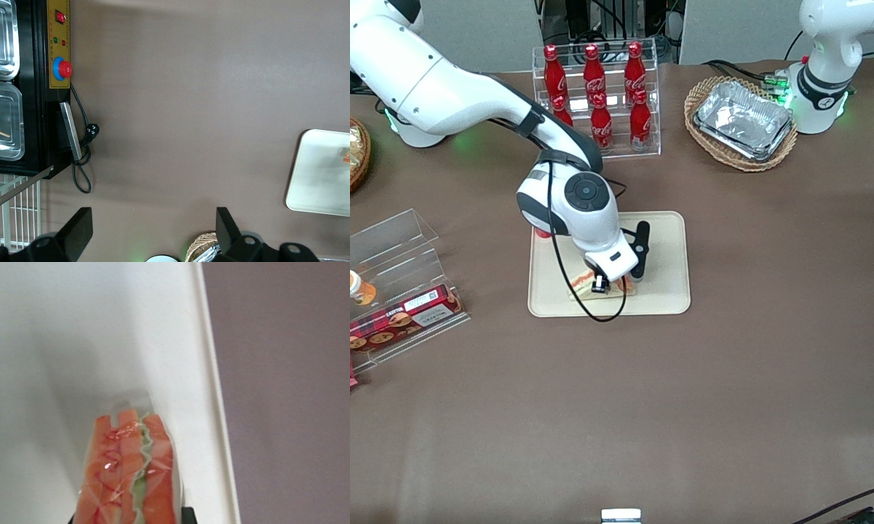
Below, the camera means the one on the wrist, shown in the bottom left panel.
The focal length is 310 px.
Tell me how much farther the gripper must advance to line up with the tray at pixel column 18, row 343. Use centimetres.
About 7 centimetres, forward only.
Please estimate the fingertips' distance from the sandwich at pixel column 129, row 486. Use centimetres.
Something like 2 centimetres.
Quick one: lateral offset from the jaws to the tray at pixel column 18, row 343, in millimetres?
86 millimetres to the left, more or less.
